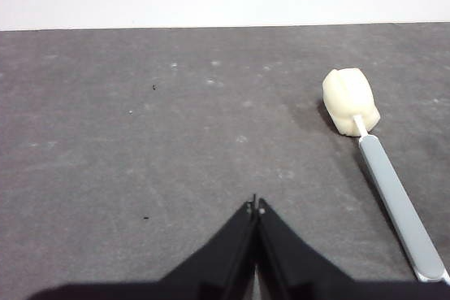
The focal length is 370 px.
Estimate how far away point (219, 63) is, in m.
0.586
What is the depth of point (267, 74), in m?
0.556
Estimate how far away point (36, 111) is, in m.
0.428
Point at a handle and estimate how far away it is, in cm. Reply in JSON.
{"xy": [426, 263], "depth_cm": 25.2}
